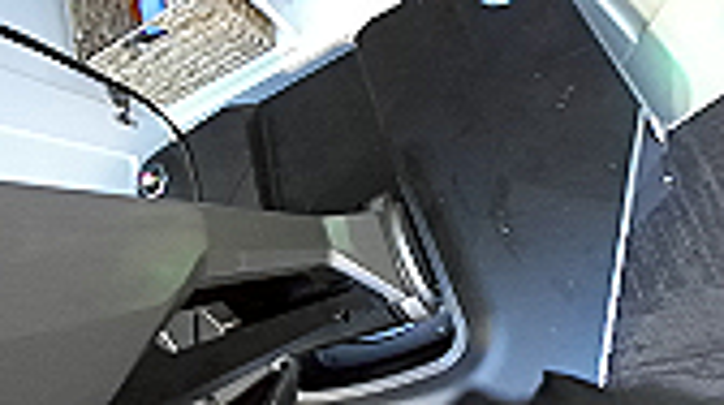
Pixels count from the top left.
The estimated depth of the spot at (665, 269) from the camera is 57 centimeters.
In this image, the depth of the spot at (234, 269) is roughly 17 centimeters.
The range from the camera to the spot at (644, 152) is 35 centimeters.
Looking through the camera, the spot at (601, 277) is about 34 centimeters away.
